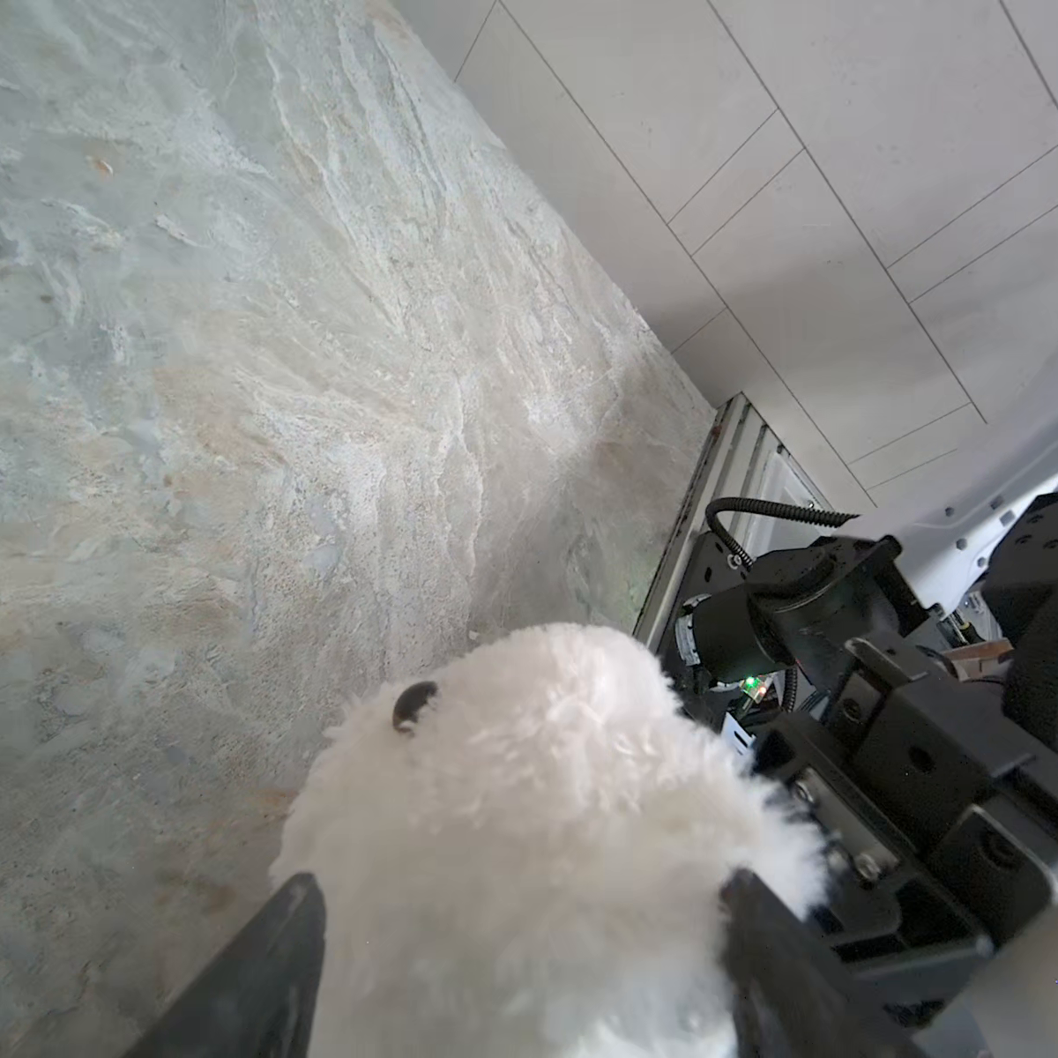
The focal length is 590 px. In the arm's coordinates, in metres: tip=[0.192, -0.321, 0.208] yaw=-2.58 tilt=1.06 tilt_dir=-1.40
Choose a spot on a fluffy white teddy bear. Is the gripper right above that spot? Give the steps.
Fluffy white teddy bear: at (522, 828)
Spot straight below the gripper: (495, 904)
Error right in the image ≈ 0.006 m
Error up in the image ≈ 0.011 m
Image right, in the arm's axes = (cos(yaw), sin(yaw)) = (cos(-2.58), sin(-2.58)) = (-0.846, -0.533)
Image up, in the arm's axes = (-sin(yaw), cos(yaw)) = (0.533, -0.846)
Move = error right · image right + error up · image up = 0.006 · (-0.846, -0.533) + 0.011 · (0.533, -0.846) = (0.001, -0.013) m
Goal = tip + move = (0.192, -0.321) + (0.001, -0.013) = (0.193, -0.334) m
Length of the move = √(0.001² + (-0.013)²) = 0.013 m
Lined up (within 0.02 m)? 0.013 < 0.02, so yes
